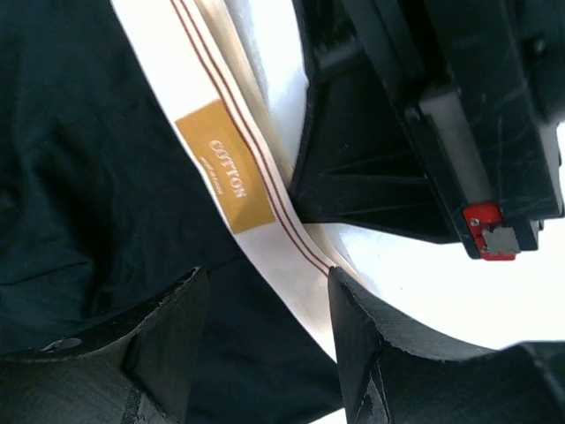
<question>how far away is the ochre label near (208, 132) from the black cloth near (109, 215)</question>
<answer>67 millimetres</answer>
<question>Give an estimate of the overall length of the ochre label near (208, 132).</question>
<answer>55 millimetres</answer>
<question>What's the camera's distance to the black cloth near (109, 215)?</question>
<answer>166 millimetres</answer>
